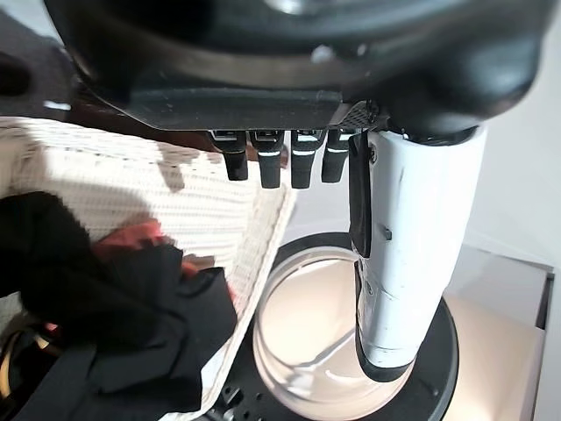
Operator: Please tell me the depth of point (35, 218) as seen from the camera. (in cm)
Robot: The depth is 23.7 cm.
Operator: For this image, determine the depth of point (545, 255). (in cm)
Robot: Point (545, 255) sits about 111.1 cm away.
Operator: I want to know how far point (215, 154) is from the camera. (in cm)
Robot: I'd say 29.9 cm.
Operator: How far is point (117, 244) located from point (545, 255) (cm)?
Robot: Just about 145.9 cm.
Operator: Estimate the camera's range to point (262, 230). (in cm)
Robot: The depth is 41.7 cm.
